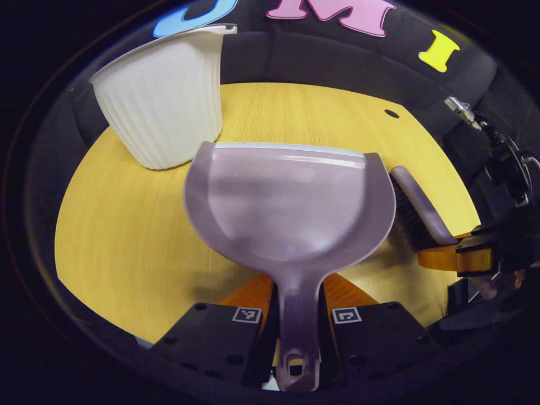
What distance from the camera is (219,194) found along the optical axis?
16.3cm

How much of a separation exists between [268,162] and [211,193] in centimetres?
6.3

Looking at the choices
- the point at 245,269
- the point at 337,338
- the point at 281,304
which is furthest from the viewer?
the point at 245,269

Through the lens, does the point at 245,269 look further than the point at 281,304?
Yes

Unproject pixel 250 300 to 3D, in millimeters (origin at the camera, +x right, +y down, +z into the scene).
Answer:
(-14, 65, 91)

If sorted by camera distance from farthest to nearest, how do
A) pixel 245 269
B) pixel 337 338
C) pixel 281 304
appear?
pixel 245 269
pixel 281 304
pixel 337 338

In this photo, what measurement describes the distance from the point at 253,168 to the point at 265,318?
0.139 metres

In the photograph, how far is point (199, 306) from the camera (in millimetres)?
76

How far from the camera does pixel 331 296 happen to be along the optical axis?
87 mm

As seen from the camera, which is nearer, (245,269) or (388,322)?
(388,322)

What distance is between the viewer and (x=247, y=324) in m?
0.063

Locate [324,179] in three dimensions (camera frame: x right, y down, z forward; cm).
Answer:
(5.2, -2.6, 16.6)

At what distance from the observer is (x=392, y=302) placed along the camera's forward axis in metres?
0.062

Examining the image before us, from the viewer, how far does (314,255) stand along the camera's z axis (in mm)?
139

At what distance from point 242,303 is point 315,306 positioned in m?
0.046

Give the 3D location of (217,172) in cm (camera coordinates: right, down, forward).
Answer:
(-5.1, -3.2, 16.8)

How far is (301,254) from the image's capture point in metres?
0.141

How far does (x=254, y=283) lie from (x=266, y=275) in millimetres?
13

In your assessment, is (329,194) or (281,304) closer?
(281,304)

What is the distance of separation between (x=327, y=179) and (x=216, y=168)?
4.27 inches

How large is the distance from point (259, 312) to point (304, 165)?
0.468 ft

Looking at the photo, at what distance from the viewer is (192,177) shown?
0.484ft

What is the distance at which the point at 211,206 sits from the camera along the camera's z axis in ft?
0.520
